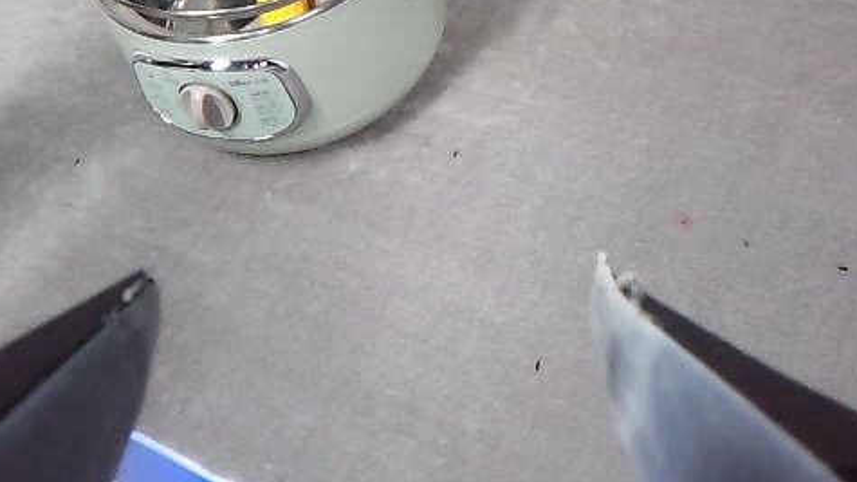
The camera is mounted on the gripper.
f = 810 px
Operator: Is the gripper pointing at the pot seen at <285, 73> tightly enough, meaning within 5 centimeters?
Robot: Nope.
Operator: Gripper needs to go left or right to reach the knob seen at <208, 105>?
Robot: Confirmed: left.
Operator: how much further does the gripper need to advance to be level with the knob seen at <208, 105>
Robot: Around 38.2 centimeters forward.
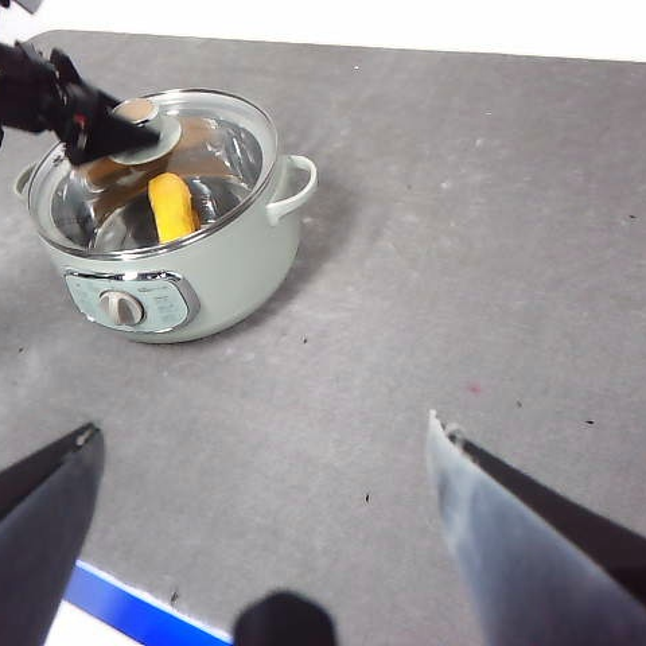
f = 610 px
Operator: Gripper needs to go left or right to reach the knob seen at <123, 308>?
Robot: Confirmed: left.
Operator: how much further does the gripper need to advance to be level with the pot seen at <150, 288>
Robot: Around 37.5 centimeters forward.
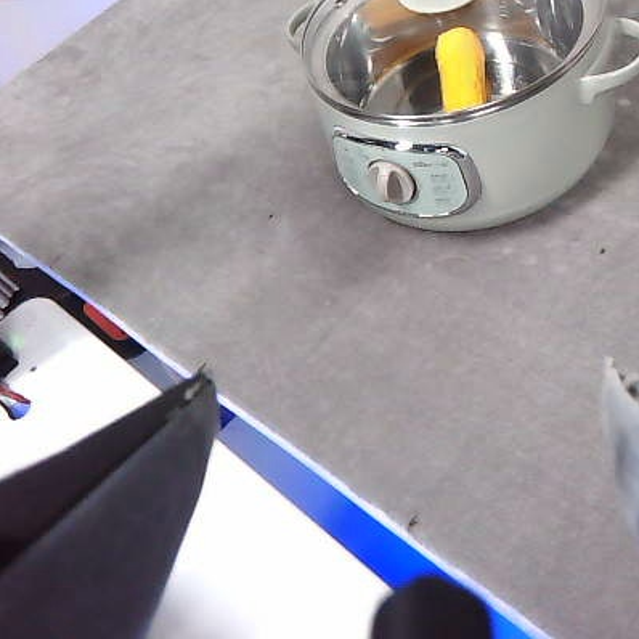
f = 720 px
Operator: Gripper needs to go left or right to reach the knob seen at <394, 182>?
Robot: Confirmed: left.
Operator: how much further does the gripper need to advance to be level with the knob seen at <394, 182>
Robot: Around 40.0 centimeters forward.
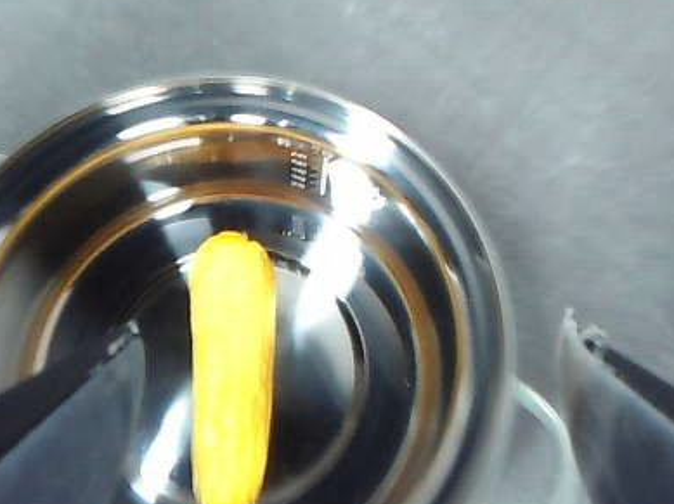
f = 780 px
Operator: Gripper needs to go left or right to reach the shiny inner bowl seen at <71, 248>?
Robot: Confirmed: left.
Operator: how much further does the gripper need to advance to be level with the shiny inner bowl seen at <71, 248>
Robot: Around 20.8 centimeters forward.
